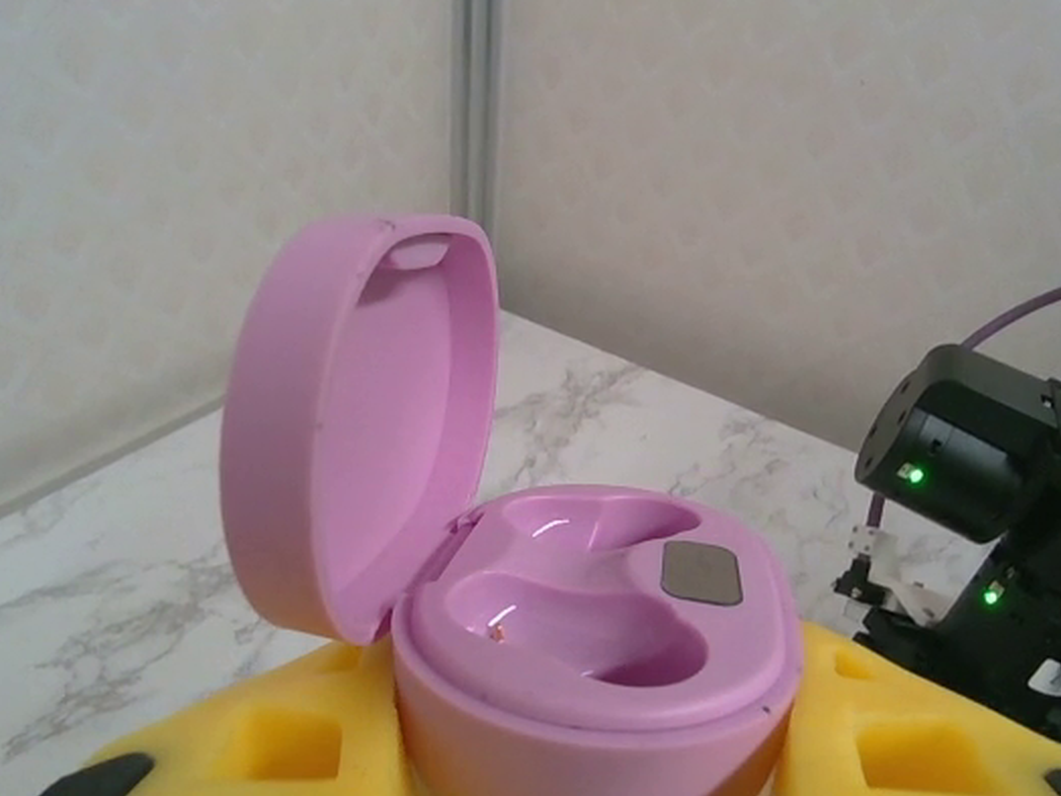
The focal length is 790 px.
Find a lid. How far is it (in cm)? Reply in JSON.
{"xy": [361, 383], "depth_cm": 8.0}
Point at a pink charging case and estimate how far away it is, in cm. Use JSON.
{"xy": [596, 639], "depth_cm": 7.6}
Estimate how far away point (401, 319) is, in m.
0.087
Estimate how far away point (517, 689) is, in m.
0.061
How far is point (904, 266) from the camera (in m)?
0.666
